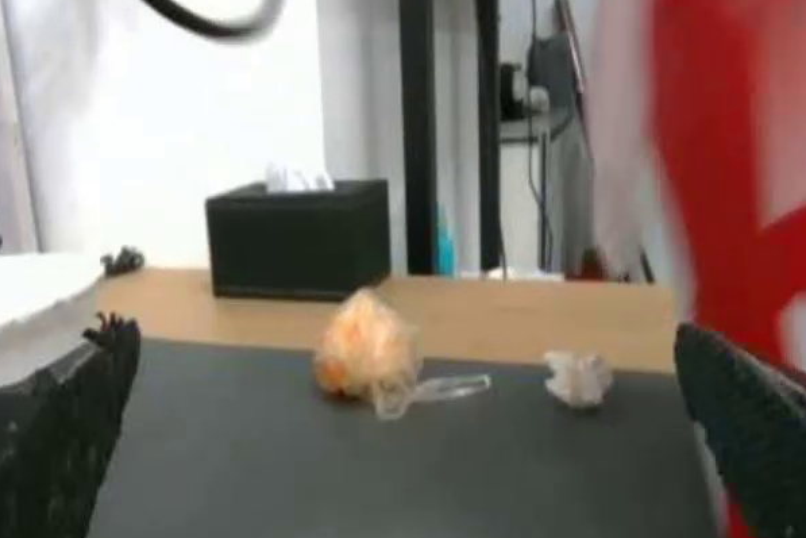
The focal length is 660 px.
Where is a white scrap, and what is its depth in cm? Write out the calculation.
Location: (577, 379)
Edges: (548, 377), (610, 384)
Span in the image = √((610 − 548)² + (384 − 377)²) = 62 px
Physical span ≈ 4.6 cm
Distance = focal length × physical span / span in the image = 660 × 4.6 / 62 = 49.0 cm
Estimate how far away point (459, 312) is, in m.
0.707
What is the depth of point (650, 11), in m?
0.256
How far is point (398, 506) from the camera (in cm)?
39.3
